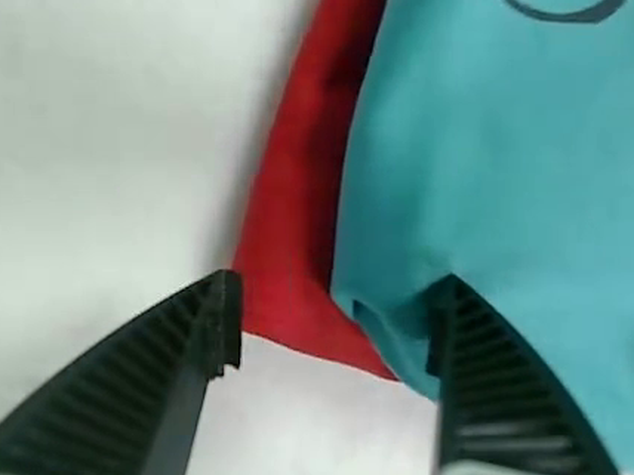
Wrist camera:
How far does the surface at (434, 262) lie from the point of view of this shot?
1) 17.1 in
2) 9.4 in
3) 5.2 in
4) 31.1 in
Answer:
3) 5.2 in
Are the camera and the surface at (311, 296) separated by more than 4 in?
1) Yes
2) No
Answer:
1) Yes
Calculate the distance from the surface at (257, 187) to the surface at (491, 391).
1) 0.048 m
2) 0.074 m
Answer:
2) 0.074 m
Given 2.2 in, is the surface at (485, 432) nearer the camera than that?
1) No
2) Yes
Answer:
1) No
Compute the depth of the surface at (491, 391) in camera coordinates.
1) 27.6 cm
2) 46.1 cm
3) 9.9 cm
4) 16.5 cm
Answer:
3) 9.9 cm
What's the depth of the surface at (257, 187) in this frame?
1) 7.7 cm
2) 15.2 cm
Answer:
2) 15.2 cm
